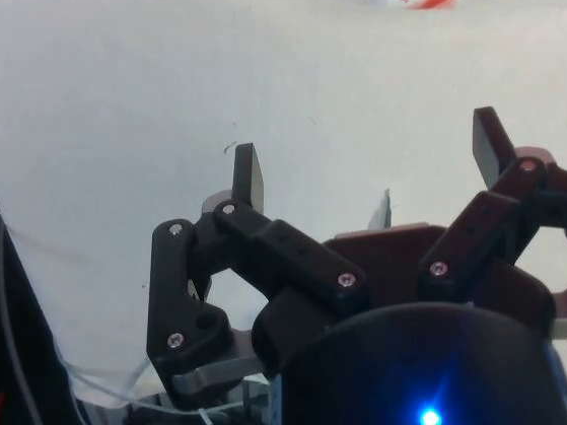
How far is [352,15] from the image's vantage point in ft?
1.549

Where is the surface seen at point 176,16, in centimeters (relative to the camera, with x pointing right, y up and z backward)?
(-8.0, 14.8, -47.4)

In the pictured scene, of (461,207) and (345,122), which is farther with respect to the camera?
(461,207)

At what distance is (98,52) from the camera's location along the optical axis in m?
0.494

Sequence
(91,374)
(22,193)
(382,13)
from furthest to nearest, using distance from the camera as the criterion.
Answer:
(91,374)
(22,193)
(382,13)

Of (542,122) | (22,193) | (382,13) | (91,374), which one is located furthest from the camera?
(91,374)

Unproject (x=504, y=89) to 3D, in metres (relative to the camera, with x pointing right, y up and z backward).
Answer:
(0.183, 0.101, -0.513)

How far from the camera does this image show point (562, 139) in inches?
21.48

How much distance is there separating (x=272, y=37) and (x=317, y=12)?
0.131 ft

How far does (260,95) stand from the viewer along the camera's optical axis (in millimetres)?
518

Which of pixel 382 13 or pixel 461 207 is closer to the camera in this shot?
pixel 382 13

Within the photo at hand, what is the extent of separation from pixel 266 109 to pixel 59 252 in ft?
0.908

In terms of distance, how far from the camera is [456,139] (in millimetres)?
547

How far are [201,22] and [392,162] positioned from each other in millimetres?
208

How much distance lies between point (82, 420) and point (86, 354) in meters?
0.170

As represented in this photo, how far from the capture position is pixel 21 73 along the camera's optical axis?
0.506m

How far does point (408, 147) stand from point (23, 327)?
480mm

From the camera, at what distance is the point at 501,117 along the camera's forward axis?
53.1 centimetres

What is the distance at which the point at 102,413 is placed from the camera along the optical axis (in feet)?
2.776

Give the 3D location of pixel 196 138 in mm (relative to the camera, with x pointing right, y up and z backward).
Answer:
(-77, 65, -547)

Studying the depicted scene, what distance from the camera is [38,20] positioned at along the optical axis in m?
0.477

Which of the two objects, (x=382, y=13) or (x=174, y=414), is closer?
(x=382, y=13)

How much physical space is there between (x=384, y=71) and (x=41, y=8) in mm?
268
